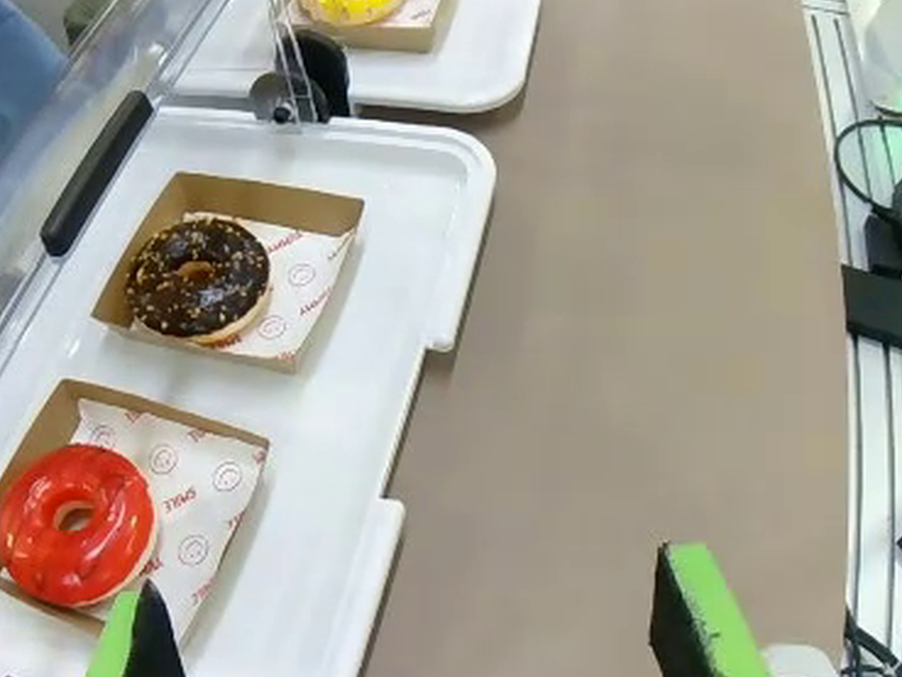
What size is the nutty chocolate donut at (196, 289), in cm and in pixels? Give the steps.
True size ~ 8.9 cm
Edge pixels: (128, 281), (267, 281)
Size in the image = 267 - 128 = 139 px
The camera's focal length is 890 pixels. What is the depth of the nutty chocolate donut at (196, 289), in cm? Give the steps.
Distance = focal length * true size / size in the image = 890 * 8.9 / 139 = 57.0 cm
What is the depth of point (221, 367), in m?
0.537
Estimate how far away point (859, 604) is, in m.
0.531
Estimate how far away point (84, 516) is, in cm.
46.2
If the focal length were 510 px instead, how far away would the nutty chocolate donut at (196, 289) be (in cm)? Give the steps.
Distance = focal length * true size / size in the image = 510 * 8.9 / 139 = 32.7 cm
